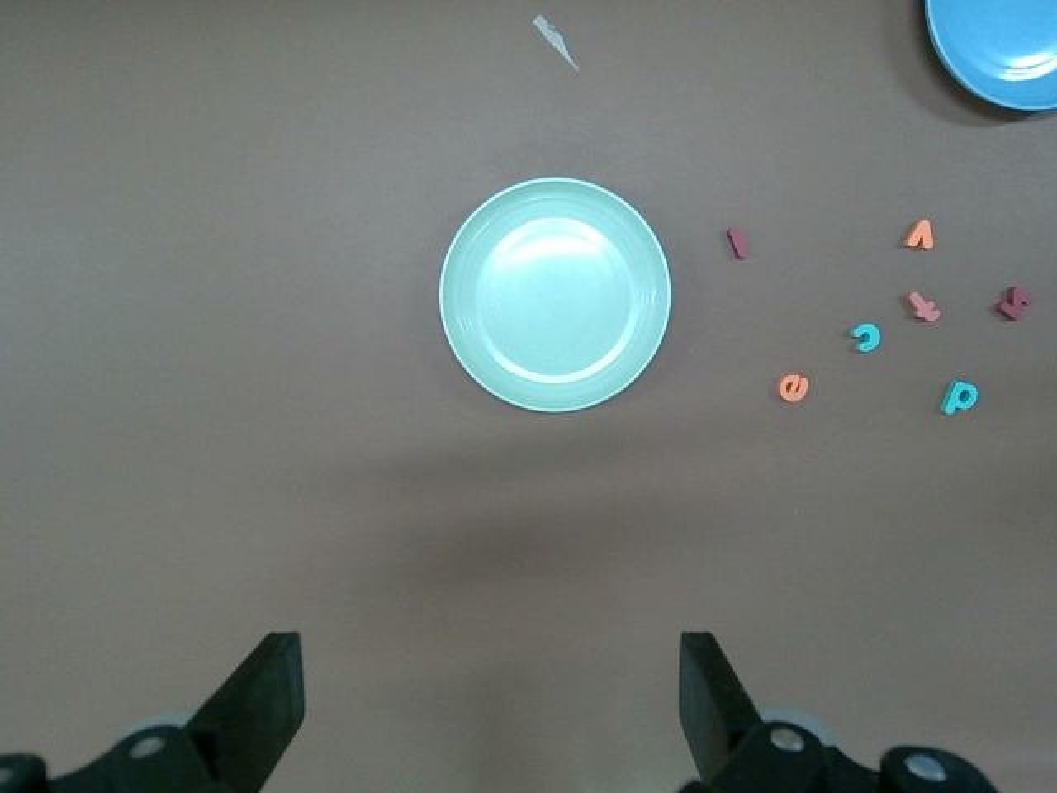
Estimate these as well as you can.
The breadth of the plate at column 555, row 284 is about 19.6 centimetres.
